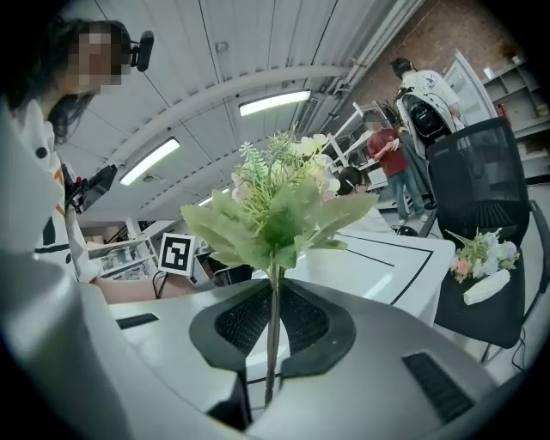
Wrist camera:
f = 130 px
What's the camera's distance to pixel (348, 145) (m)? 2.646 meters
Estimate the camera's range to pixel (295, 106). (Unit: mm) 2341 millimeters
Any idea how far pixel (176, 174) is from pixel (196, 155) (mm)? 703 millimeters
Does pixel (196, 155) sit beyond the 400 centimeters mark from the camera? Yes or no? no
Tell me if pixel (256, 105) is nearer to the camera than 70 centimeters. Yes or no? no
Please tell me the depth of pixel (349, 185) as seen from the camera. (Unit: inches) 31.9 inches
